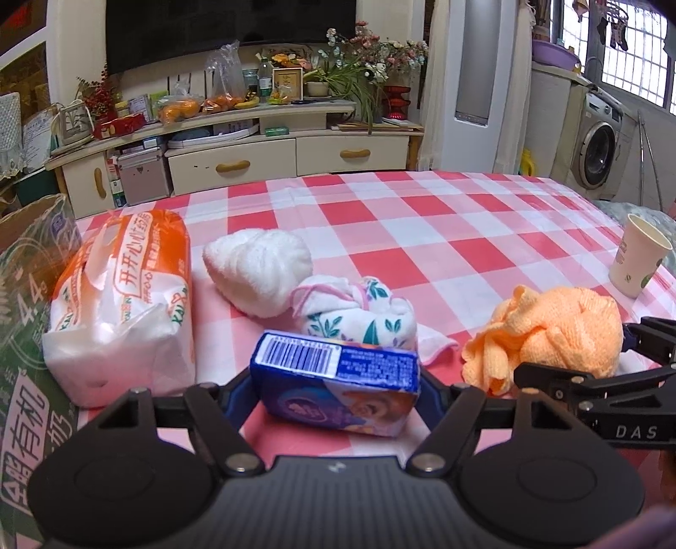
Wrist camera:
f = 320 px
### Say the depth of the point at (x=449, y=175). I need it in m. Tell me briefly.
Roughly 0.461m.

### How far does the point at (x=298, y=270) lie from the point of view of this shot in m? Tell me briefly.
The point at (x=298, y=270) sits about 0.194m away.

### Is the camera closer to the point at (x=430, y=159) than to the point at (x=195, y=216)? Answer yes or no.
No.

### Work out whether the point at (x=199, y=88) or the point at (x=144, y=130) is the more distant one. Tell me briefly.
Probably the point at (x=199, y=88).

